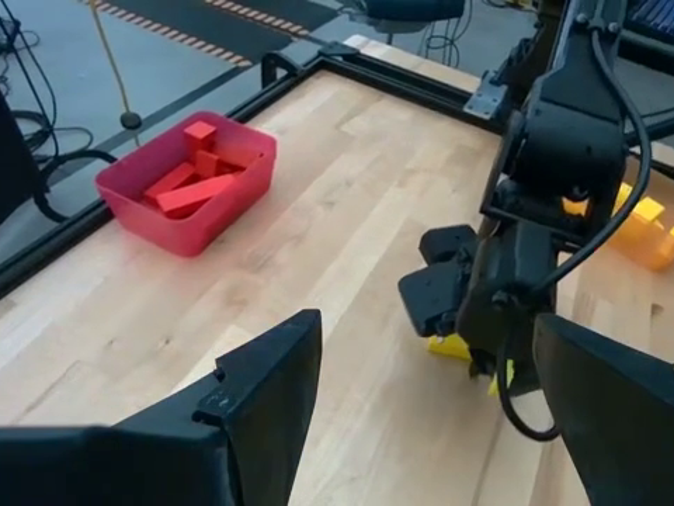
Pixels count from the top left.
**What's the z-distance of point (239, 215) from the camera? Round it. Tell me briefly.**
59 centimeters.

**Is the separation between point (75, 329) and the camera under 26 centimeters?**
No.

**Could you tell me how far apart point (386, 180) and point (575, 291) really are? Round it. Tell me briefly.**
Straight line: 30 centimeters.

